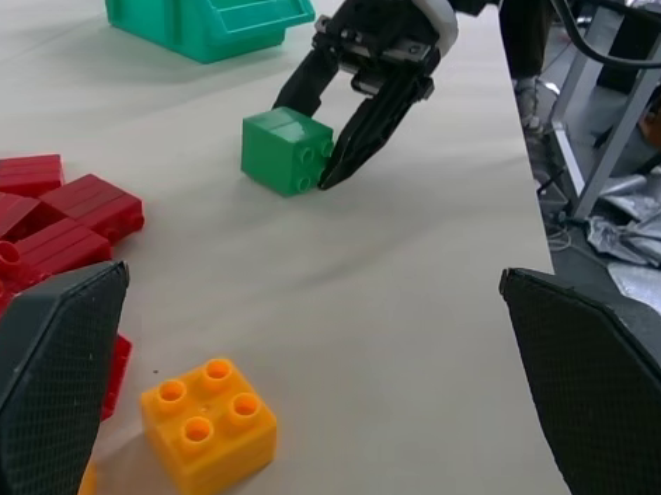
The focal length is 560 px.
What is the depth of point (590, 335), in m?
0.07
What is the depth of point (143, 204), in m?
0.28
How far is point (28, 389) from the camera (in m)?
0.06
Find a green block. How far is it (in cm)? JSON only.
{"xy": [286, 149], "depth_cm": 27.8}
